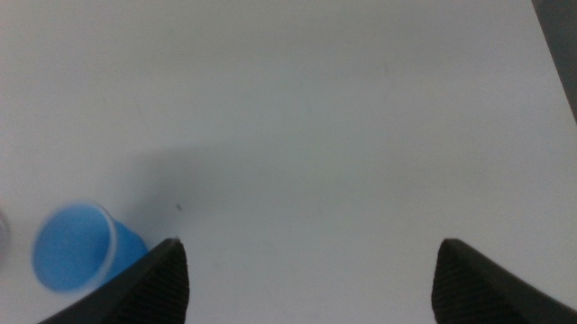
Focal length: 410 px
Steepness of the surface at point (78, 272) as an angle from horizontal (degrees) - 83 degrees
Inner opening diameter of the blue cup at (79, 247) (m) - 0.065 metres
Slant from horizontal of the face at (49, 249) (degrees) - 78 degrees
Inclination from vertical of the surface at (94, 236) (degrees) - 7 degrees
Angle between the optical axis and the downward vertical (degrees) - 25 degrees
